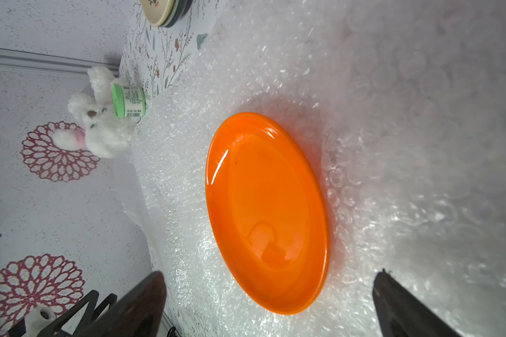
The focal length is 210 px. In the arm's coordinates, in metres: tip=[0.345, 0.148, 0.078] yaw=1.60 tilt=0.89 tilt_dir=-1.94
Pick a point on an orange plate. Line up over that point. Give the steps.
Orange plate: pixel (264, 209)
Going straight down, the gripper lands at: (347, 238)
Offset right in the picture ≈ -0.073 m
Offset up in the picture ≈ 0.001 m
Picture right, in the arm's axes = (cos(yaw), sin(yaw)) = (cos(1.60), sin(1.60)) = (-0.029, 1.000)
Picture up, in the arm's axes = (-sin(yaw), cos(yaw)) = (-1.000, -0.029)
Move = offset right × picture right + offset up × picture up = -0.073 × (-0.029, 1.000) + 0.001 × (-1.000, -0.029) = (0.001, -0.073) m
Target = tip + move = (0.345, 0.148) + (0.001, -0.073) = (0.346, 0.075) m
Distance to move = √(0.001² + (-0.073)²) = 0.073 m
Lined up before moving (within 0.02 m)? 0.073 ≥ 0.02, so no
